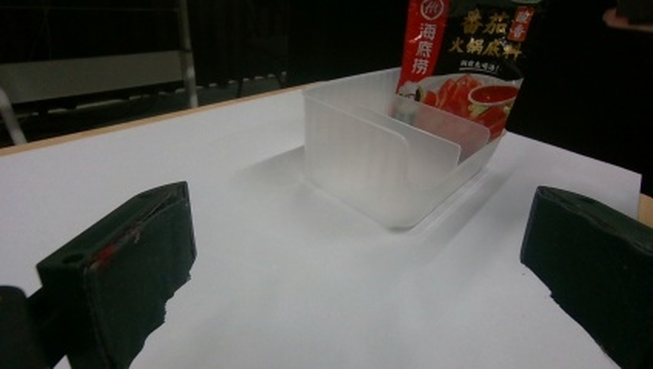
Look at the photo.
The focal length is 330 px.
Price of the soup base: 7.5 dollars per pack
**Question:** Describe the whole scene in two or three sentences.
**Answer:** A translucent plastic organizer with dividers sits on a white tabletop, with a red and black food packet bearing Chinese text standing in it. Two dark gripper fingers reach in from the left and right edges. The background is mostly dark, with a pale frame at the upper left.

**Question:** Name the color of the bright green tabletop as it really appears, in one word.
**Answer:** White

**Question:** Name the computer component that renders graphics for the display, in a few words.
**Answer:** The graphics processing unit (GPU)

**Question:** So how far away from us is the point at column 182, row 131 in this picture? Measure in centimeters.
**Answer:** 41.6 centimeters

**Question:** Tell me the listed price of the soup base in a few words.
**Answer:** 7.5 dollars per pack

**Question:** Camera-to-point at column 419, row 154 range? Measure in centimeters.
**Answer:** 33.3 centimeters

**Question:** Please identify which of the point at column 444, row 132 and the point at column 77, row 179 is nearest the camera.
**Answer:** The point at column 77, row 179

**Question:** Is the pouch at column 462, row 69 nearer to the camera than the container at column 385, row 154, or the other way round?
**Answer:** The container

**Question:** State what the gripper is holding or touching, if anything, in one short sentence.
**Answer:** The gripper isn't holding anything.

